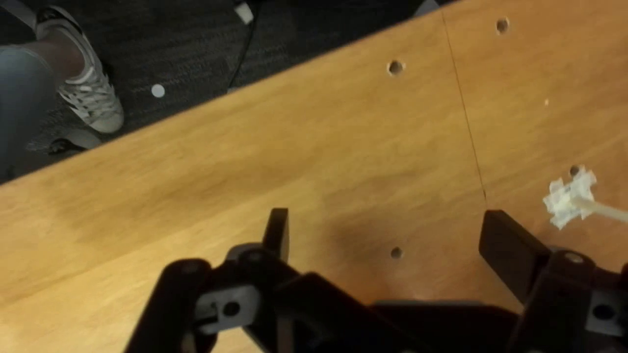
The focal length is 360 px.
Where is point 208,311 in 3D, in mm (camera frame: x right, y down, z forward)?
(-32, 39, 107)

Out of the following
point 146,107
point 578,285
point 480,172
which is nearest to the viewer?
point 578,285

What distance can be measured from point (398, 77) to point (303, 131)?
0.071m

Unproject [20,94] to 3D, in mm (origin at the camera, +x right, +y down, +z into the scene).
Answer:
(-362, -103, 443)

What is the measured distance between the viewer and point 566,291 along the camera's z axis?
0.092 meters

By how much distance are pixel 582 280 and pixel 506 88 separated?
7.29 inches

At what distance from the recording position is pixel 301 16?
2.935 ft

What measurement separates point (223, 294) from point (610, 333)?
0.122 metres

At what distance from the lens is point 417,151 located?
25.0 cm

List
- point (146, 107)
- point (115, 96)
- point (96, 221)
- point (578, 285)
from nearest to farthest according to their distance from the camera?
1. point (578, 285)
2. point (96, 221)
3. point (115, 96)
4. point (146, 107)

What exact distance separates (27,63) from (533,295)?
646 millimetres

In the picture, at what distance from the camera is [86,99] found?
72.1cm

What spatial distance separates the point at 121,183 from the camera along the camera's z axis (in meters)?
0.220

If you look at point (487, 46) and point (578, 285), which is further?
point (487, 46)

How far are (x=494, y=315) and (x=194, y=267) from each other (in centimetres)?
8.3

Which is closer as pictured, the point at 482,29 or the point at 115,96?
the point at 482,29

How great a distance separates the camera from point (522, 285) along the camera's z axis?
13.0cm

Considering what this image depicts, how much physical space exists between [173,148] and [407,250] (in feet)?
0.587

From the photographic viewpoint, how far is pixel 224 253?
0.799 feet

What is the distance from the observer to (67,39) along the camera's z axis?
2.206 ft

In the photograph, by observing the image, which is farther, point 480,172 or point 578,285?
point 480,172

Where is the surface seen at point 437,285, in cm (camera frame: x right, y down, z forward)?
(9.6, 8.4, 28.3)

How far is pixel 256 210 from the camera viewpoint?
240mm
